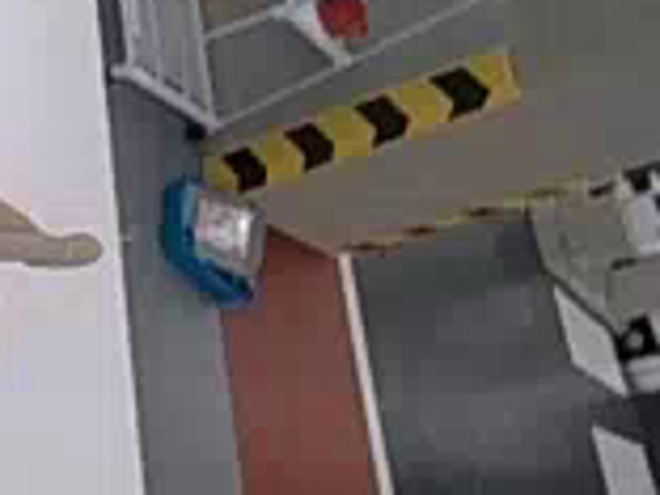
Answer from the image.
Camera distance of the spot at 171,230, in centimeters? Roughly is fine. It's roughly 212 centimeters from the lens.
how far apart the spot at 547,395 and the spot at 302,222
I need it in centimeters. Roughly is fine. Around 323 centimeters, point to point.
Can you tell if the spot at 302,222 is more than 490 centimeters away from the camera? Write 1 for yes and 0 for no. 0
I wonder if the spot at 607,391 is further away from the camera than the spot at 289,353. Write 1 for yes and 0 for no. 1
Distance from camera: which is greater, the spot at 547,395 or the spot at 332,365? The more distant is the spot at 547,395.
